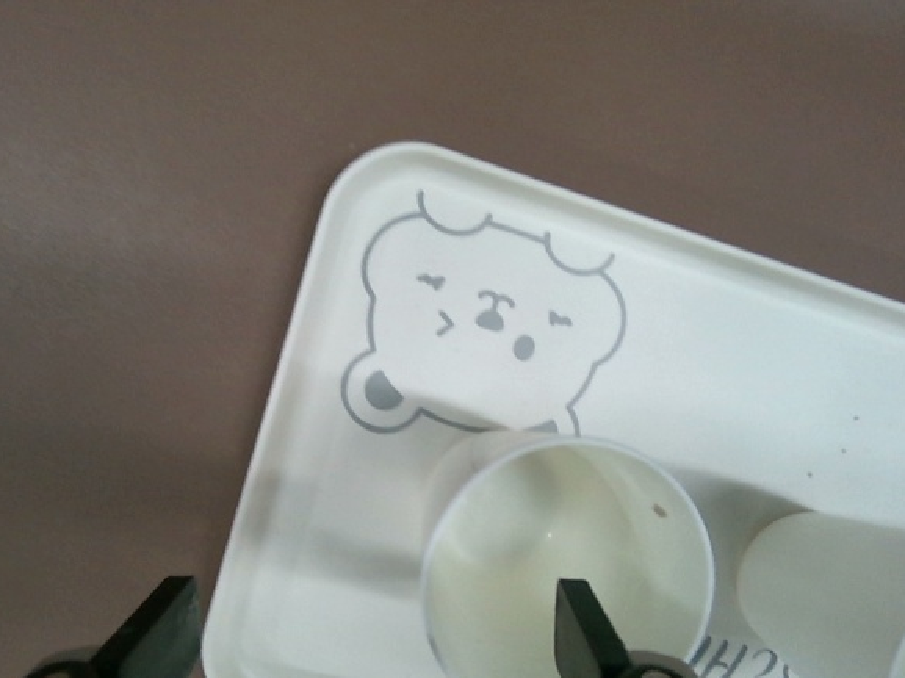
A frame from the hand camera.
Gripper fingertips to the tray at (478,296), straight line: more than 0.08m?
yes
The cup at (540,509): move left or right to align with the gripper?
left
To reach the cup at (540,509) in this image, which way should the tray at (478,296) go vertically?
down
